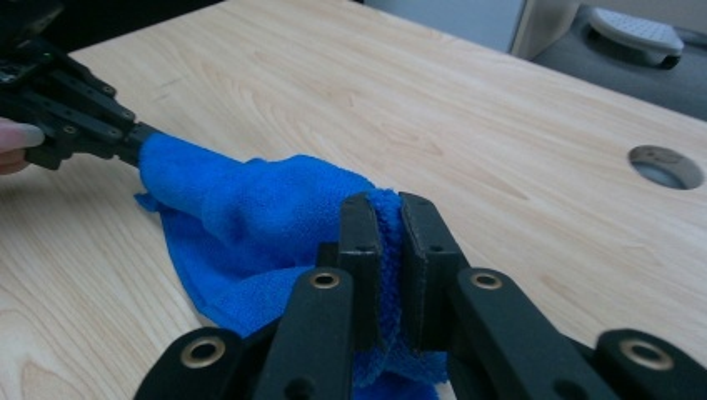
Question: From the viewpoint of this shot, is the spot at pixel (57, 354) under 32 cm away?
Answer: yes

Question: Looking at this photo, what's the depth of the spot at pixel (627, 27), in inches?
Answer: 58.6 in

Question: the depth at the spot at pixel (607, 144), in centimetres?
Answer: 29.7 cm

